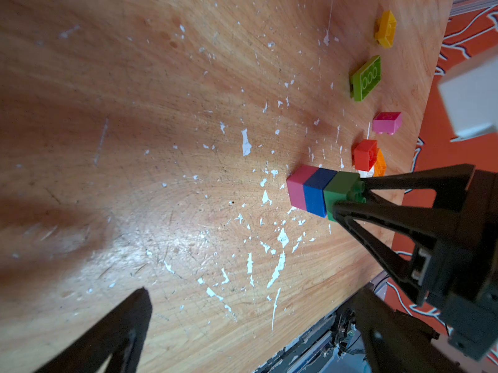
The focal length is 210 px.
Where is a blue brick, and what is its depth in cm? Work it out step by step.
Position in the image: (317, 181)
Endpoints: (311, 212), (322, 168)
Span in the image = √((322 − 311)² + (212 − 168)²) = 45 px
Actual span ≈ 4.1 cm
Depth = focal length × actual span / span in the image = 210 × 4.1 / 45 = 19.1 cm
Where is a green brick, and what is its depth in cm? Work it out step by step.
Position in the image: (345, 188)
Endpoints: (325, 203), (361, 181)
Span in the image = √((361 − 325)² + (203 − 181)²) = 42 px
Actual span ≈ 3.6 cm
Depth = focal length × actual span / span in the image = 210 × 3.6 / 42 = 18.0 cm
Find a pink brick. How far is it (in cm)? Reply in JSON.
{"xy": [295, 181], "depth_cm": 20.2}
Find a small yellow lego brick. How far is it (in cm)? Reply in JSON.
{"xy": [386, 22], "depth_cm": 27.0}
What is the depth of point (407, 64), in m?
0.40
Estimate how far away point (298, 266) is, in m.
0.26
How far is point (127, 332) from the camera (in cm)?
8.2
